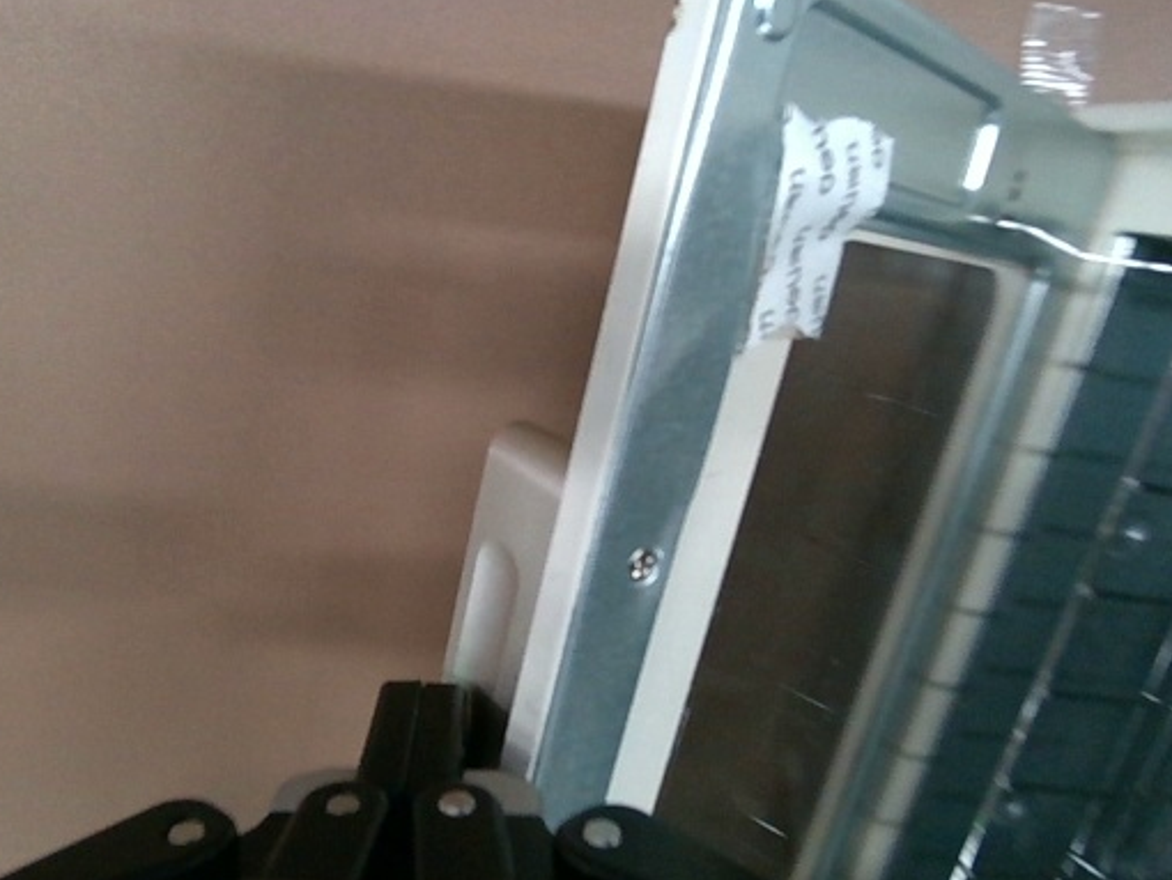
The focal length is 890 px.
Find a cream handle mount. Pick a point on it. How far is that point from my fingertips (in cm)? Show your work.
Where the fingertips would meet: at (435, 719), depth ~ 15.5 cm
Cream handle mount: at (511, 550), depth ~ 15.9 cm
Ahead = object depth - fingertip depth = 15.9 - 15.5 = 0.4 cm
Right of the fingertips ~ 1.3 cm
Down from the fingertips ~ -2.9 cm
Straight-line distance = sqrt(ahead**2 + right**2 + down**2) = sqrt(0.4**2 + 1.3**2 + (-2.9)**2) = 3.2 cm
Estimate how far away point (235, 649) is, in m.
0.252
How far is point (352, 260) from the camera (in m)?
0.227
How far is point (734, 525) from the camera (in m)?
0.139
